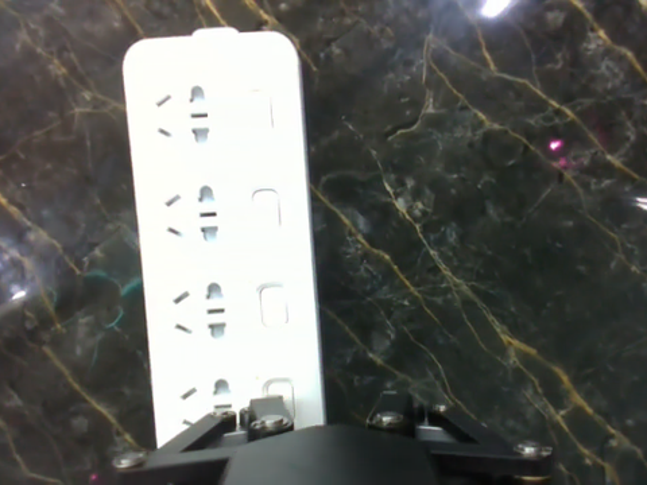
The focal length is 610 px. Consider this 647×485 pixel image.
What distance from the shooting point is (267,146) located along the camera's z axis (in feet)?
0.83

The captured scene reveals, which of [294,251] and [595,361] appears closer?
[294,251]

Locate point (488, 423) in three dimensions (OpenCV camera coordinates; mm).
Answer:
(78, 85, 286)

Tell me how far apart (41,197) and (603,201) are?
256 millimetres

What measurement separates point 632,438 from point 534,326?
0.234ft

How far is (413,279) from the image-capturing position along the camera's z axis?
0.921ft

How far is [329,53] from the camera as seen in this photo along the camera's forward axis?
27.4cm

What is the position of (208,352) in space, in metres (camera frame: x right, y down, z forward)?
(-0.048, 0.046, 0.258)

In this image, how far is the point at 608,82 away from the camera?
27.2 centimetres

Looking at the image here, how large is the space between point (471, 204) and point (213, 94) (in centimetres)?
12.4

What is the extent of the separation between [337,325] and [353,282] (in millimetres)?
22

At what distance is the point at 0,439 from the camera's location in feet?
0.95

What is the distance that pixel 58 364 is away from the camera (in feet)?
0.94

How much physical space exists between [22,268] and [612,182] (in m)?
0.27

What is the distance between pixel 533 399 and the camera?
0.933ft

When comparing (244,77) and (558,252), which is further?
(558,252)

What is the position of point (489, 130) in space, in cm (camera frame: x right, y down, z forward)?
(7.6, -5.1, 27.5)

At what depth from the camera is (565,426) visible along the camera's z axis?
11.23 inches

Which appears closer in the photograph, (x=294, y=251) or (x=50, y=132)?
(x=294, y=251)

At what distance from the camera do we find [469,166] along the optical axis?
27.6cm

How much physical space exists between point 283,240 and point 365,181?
5.1 cm
